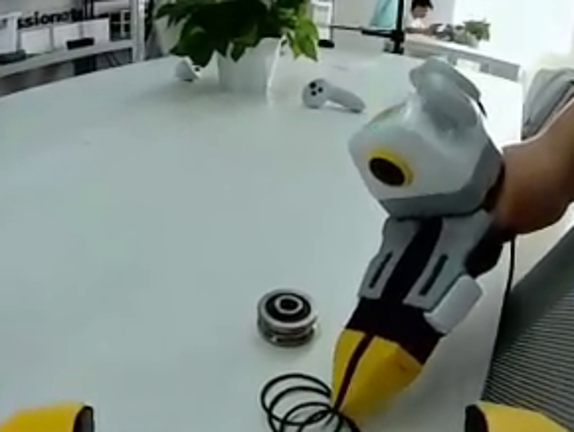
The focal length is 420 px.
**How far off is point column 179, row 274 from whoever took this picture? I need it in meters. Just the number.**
0.344

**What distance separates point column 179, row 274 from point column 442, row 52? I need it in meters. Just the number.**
3.295

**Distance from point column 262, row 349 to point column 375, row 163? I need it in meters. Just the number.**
0.145

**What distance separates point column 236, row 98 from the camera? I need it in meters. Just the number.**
0.877

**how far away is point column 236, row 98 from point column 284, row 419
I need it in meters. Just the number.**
0.760

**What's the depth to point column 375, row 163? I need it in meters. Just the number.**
0.232

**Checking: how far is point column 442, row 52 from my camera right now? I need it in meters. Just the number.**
3.029

